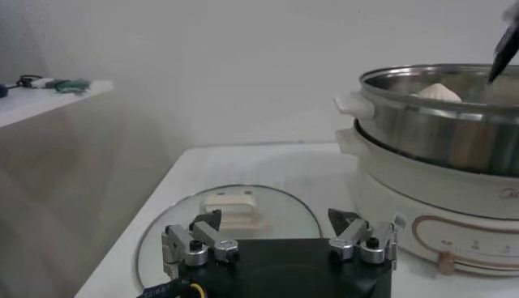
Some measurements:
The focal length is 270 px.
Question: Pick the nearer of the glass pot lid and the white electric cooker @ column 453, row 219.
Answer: the white electric cooker

